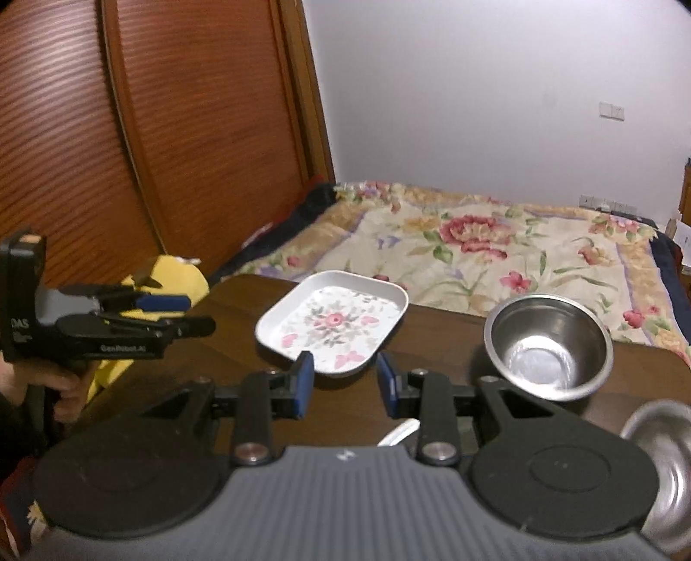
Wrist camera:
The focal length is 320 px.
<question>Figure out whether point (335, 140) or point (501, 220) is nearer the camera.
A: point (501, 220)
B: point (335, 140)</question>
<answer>A: point (501, 220)</answer>
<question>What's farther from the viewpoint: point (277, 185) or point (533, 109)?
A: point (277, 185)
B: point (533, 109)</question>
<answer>B: point (533, 109)</answer>
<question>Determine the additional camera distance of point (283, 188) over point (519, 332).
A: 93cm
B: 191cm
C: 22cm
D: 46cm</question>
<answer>A: 93cm</answer>
